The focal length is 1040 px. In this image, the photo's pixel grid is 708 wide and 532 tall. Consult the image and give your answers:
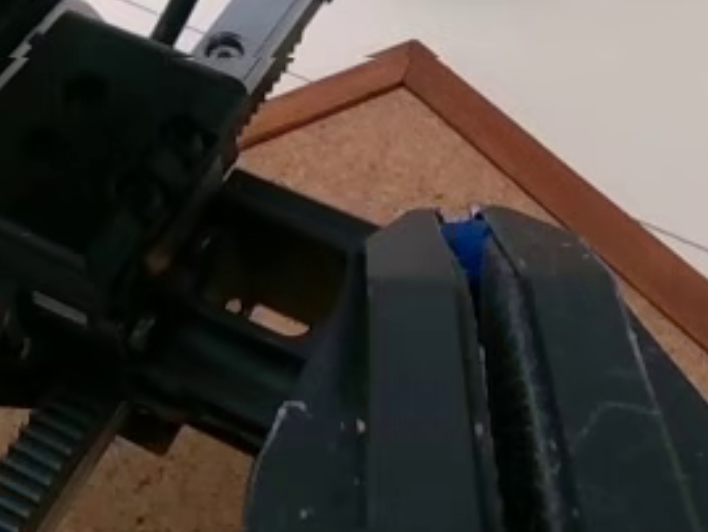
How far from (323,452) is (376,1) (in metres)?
0.369

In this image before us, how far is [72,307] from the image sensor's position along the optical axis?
137 millimetres

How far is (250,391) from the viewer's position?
14.8 cm

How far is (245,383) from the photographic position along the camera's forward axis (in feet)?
0.485

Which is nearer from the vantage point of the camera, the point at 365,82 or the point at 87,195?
the point at 87,195

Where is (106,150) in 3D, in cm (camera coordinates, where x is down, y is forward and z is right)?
(-1.5, 13.6, -3.3)

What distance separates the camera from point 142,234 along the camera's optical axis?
13.2 cm

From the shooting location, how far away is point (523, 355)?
73 mm

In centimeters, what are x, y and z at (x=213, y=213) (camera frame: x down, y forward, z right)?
(-0.8, 15.5, -2.1)

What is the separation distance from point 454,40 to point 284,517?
0.346m

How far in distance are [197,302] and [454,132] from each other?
202mm

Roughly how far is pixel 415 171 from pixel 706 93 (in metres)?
0.115

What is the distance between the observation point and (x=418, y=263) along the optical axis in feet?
0.264

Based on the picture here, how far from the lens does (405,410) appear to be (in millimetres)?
67

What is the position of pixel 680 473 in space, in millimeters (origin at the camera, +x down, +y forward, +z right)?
(13, 65, 20)

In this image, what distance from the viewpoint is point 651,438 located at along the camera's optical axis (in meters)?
0.066

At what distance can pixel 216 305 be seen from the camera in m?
0.154

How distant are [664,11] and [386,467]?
372 millimetres

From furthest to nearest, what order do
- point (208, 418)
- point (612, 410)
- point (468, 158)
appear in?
point (468, 158) > point (208, 418) > point (612, 410)

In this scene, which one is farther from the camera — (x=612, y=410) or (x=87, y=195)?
(x=87, y=195)

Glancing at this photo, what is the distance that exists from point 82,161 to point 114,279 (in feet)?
0.056

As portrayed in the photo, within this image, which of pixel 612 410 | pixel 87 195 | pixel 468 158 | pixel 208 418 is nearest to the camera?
pixel 612 410
